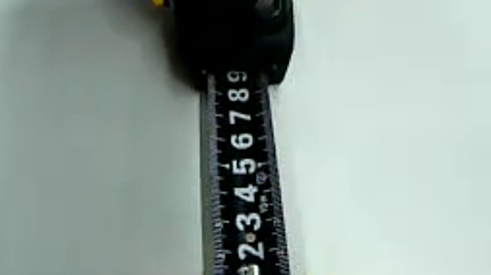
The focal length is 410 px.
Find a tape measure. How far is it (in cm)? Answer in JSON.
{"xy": [249, 258], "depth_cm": 11.4}
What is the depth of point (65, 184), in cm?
14.4
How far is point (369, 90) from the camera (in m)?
0.166
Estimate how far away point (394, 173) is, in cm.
14.4
